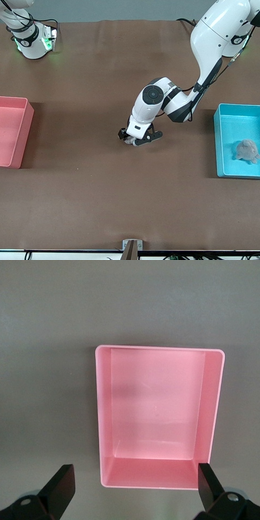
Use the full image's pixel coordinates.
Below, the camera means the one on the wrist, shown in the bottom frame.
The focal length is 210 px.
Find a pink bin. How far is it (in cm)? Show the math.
Position in the image: (211, 417)
Opposite edges: (155, 487), (160, 347)
Size in pixels = sqrt((160 - 155)^2 + (487 - 347)^2) = 140 px
Physical size ≈ 32.7 cm
Depth = focal length * physical size / size in pixels = 210 * 32.7 / 140 = 49.1 cm
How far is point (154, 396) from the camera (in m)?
0.52
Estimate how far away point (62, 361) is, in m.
0.49
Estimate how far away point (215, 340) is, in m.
0.47
